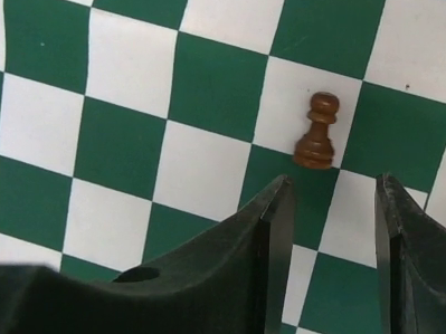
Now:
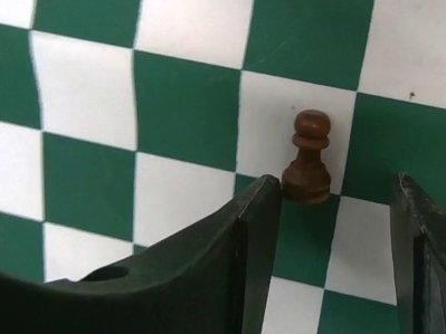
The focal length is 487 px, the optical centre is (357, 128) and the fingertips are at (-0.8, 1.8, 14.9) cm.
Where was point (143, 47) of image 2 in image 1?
[187, 30]
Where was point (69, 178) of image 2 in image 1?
[103, 139]
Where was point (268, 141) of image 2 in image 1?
[284, 117]
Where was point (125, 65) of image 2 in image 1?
[169, 43]
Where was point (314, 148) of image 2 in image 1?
[324, 122]
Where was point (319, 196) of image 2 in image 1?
[323, 163]
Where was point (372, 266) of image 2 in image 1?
[358, 223]
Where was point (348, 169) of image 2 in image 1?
[348, 146]
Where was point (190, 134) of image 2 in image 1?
[217, 107]
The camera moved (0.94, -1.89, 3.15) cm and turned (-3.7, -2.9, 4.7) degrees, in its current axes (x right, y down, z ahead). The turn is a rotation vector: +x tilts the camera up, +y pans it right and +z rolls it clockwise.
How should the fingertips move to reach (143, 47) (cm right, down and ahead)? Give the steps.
In image 1: (187, 30)
Lens distortion: small
With the camera's turn undone = (187, 30) rotated by (3.7, 2.9, -4.7) degrees = (203, 12)
Parallax in x = 203 - 143 = 60 px
Pixels from centre = 203 - 357 = -154 px
Depth = (focal length * move right - pixels from centre * move ahead) / parallax = (487 * 0.94 - (-154) * 3.15) / 60 = (457.78 - (-485.1)) / 60 = 942.88 / 60 = 15.7 cm
Right of the camera = (x - centre x) * depth / focal length = (143 - 357) * 15.7 / 487 = -6.9 cm
Down from the camera = (y - centre y) * depth / focal length = (47 - 128) * 15.7 / 487 = -2.6 cm
From the fingertips = (right, down, depth) - fingertips = (-6.9, -2.6, 15.7) - (-0.8, 1.8, 14.9) = (-6.1, -4.4, 0.8) cm
Would the fingertips close on that exact spot? no
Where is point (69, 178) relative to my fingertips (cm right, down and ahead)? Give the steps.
In image 1: (103, 139)
Lens distortion: small
With the camera's turn undone = (103, 139) rotated by (3.7, 2.9, -4.7) degrees = (134, 127)
Parallax in x = 134 - 69 = 65 px
Pixels from centre = 134 - 357 = -223 px
Depth = (focal length * move right - pixels from centre * move ahead) / parallax = (487 * 0.94 - (-223) * 3.15) / 65 = (457.78 - (-702.45)) / 65 = 1160.23 / 65 = 17.8 cm
Right of the camera = (x - centre x) * depth / focal length = (69 - 357) * 17.8 / 487 = -10.5 cm
Down from the camera = (y - centre y) * depth / focal length = (178 - 128) * 17.8 / 487 = 1.8 cm
From the fingertips = (right, down, depth) - fingertips = (-10.5, 1.8, 17.8) - (-0.8, 1.8, 14.9) = (-9.7, 0.0, 2.9) cm
Would the fingertips close on that exact spot? no
